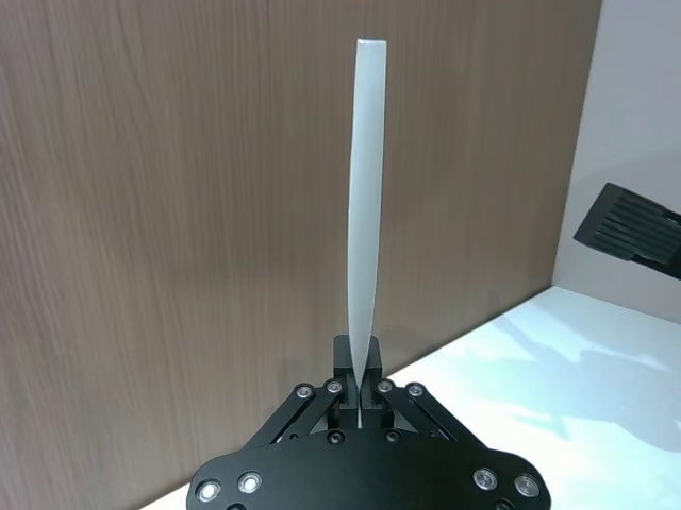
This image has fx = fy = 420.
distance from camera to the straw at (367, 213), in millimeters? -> 144 mm
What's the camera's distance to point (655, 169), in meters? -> 0.595 m
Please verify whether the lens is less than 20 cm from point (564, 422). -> No
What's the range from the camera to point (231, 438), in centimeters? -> 37.9 cm
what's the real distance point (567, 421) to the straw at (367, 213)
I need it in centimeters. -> 41.8 cm
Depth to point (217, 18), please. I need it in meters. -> 0.272 m
